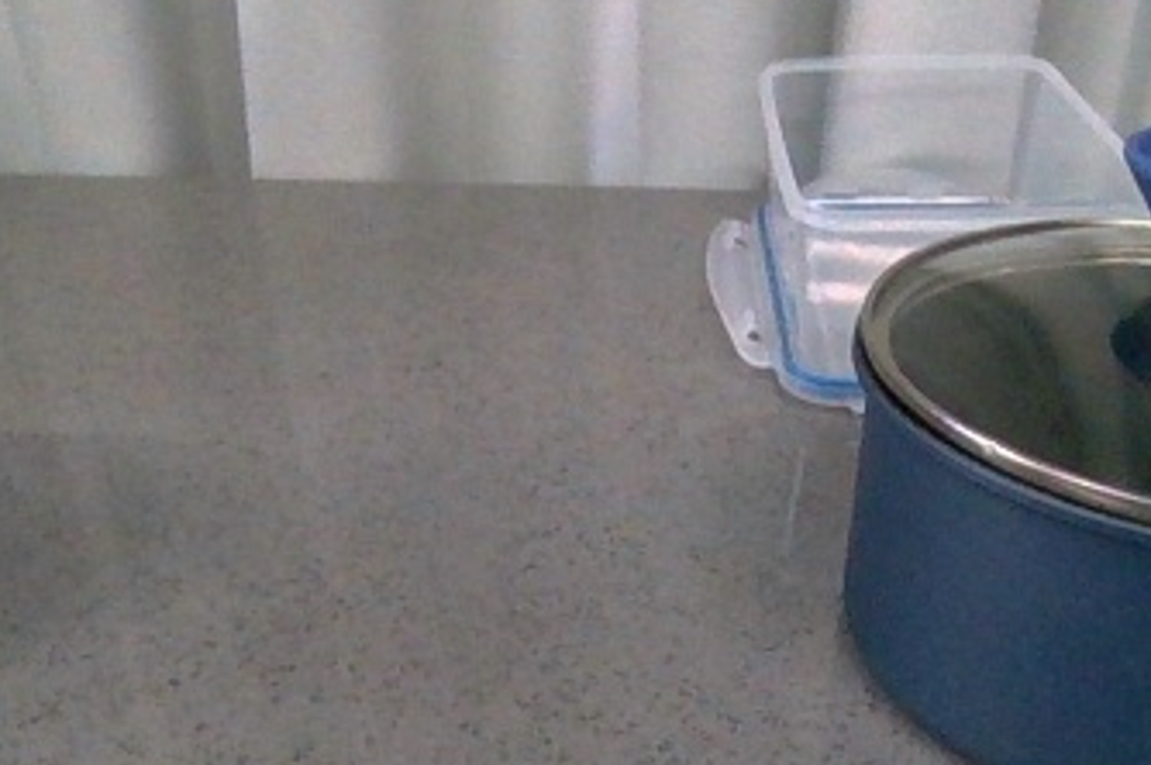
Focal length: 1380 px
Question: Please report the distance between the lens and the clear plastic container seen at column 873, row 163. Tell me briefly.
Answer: Close to 0.667 metres.

